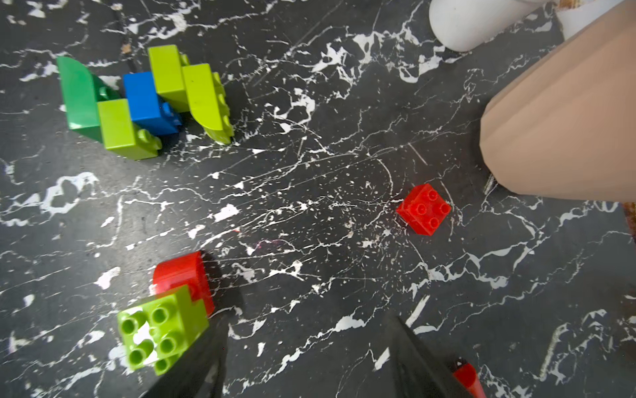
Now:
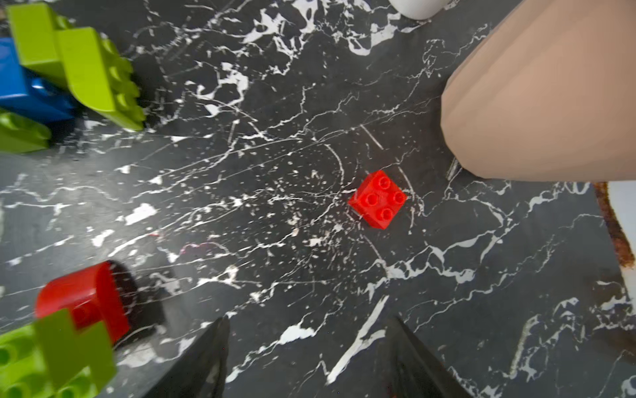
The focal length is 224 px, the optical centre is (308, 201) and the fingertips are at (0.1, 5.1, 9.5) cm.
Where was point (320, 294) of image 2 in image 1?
[370, 290]
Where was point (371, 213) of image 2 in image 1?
[420, 221]
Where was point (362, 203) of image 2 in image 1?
[412, 212]
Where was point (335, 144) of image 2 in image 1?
[386, 159]
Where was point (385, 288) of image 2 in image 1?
[427, 288]
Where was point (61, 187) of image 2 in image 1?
[166, 188]
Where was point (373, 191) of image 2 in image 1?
[422, 201]
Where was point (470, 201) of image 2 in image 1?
[505, 214]
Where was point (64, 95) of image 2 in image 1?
[177, 115]
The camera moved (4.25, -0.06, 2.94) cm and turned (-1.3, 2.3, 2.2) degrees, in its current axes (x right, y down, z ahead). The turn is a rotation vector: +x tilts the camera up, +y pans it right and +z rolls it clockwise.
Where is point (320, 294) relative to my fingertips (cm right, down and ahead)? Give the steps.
In image 1: (370, 290)
Lens distortion: small
Corrected for the turn = (370, 290) rotated by (1.3, -2.3, -2.2) degrees = (363, 281)
Parallax in x = 363 - 320 = 43 px
Pixels from centre = 363 - 308 = 55 px
Depth = (focal length × move right - pixels from centre × move ahead) / parallax = (224 × 4.25 - 55 × 2.94) / 43 = (952 - 161.7) / 43 = 790.3 / 43 = 18.4 cm
Right of the camera ≈ 1.0 cm
Down from the camera ≈ 7.1 cm
From the fingertips = (right, down, depth) - fingertips = (1.0, 7.1, 18.4) - (0.1, 5.1, 9.5) = (0.9, 2.0, 8.9) cm
Is that point where the fingertips would close? no
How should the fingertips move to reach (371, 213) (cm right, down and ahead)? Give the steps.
In image 1: (420, 221)
Lens distortion: small
Corrected for the turn = (420, 221) rotated by (1.3, -2.3, -2.2) degrees = (409, 212)
Parallax in x = 409 - 371 = 38 px
Pixels from centre = 409 - 308 = 101 px
Depth = (focal length × move right - pixels from centre × move ahead) / parallax = (224 × 4.25 - 101 × 2.94) / 38 = (952 - 296.94) / 38 = 655.06 / 38 = 17.2 cm
Right of the camera = (x - centre x) × depth / focal length = (371 - 308) × 17.2 / 224 = 4.8 cm
Down from the camera = (y - centre y) × depth / focal length = (213 - 201) × 17.2 / 224 = 0.9 cm
From the fingertips = (right, down, depth) - fingertips = (4.8, 0.9, 17.2) - (0.1, 5.1, 9.5) = (4.7, -4.2, 7.7) cm
Is that point where the fingertips would close? no
